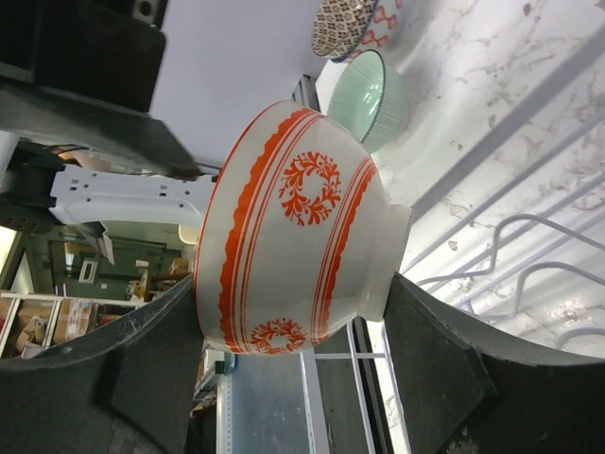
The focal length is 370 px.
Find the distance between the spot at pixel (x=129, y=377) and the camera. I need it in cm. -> 7.8 cm
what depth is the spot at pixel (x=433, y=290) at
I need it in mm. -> 322 mm
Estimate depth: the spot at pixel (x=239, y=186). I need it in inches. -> 4.6 in
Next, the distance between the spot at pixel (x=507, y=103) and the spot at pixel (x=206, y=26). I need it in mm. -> 512 mm
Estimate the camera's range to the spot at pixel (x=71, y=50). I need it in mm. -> 153 mm
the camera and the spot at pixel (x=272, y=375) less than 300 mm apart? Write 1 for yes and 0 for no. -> 0
